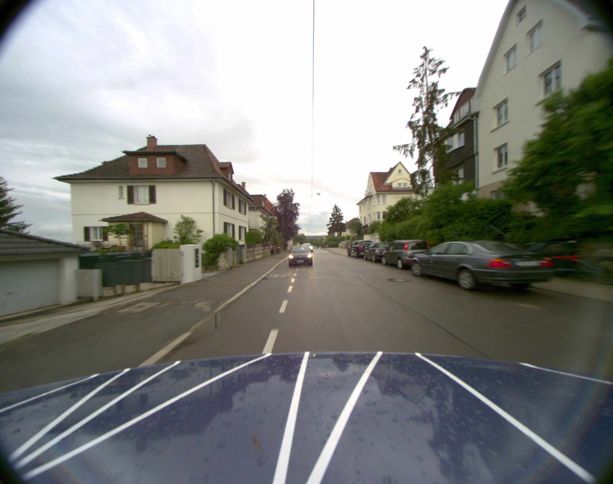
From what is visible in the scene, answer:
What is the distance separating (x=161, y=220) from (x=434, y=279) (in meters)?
20.5

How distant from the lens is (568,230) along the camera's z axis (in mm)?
7006

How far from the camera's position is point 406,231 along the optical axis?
57.4 ft

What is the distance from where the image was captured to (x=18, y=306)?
8041mm

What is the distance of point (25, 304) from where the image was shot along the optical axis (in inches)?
323

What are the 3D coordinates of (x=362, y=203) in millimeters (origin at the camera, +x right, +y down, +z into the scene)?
(13197, -9837, 51548)

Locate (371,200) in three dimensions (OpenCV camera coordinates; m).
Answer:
(13.21, -8.96, 44.25)

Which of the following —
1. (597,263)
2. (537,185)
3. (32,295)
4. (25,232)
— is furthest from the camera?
(25,232)

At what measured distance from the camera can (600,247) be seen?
6189 millimetres

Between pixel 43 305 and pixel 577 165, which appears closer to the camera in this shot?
pixel 577 165

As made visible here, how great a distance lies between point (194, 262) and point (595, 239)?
14.0m

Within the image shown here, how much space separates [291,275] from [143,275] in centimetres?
647

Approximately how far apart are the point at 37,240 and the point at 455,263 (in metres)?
15.4

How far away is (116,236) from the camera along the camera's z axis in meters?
17.1

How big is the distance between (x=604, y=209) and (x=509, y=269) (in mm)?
3417

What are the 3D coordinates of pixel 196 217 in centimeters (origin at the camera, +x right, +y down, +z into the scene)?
(-957, -237, 1859)

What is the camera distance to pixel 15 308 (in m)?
7.95

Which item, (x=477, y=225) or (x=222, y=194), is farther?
(x=222, y=194)

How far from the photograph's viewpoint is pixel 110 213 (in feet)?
60.6

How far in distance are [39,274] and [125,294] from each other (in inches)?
123

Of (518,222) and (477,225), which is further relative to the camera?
(477,225)

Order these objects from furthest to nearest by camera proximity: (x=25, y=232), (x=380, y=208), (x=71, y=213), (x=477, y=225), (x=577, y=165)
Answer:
(x=380, y=208), (x=25, y=232), (x=71, y=213), (x=477, y=225), (x=577, y=165)

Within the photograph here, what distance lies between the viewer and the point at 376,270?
1182 centimetres
